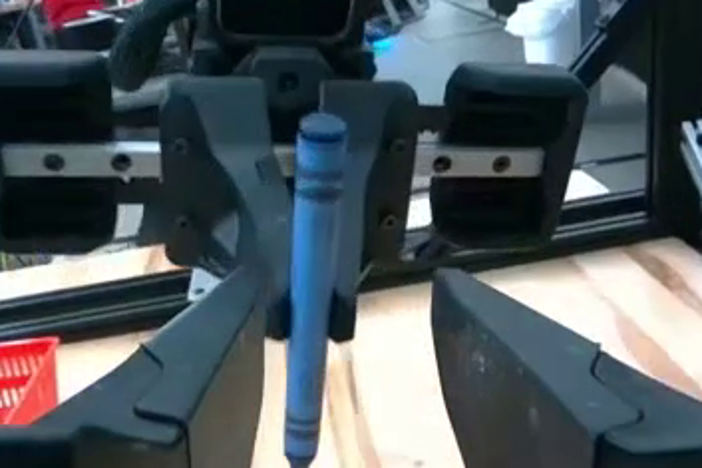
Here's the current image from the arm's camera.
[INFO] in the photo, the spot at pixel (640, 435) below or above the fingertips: Below.
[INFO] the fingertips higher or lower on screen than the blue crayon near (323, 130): Lower.
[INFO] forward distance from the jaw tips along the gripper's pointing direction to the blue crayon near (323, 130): 1.3 centimeters.
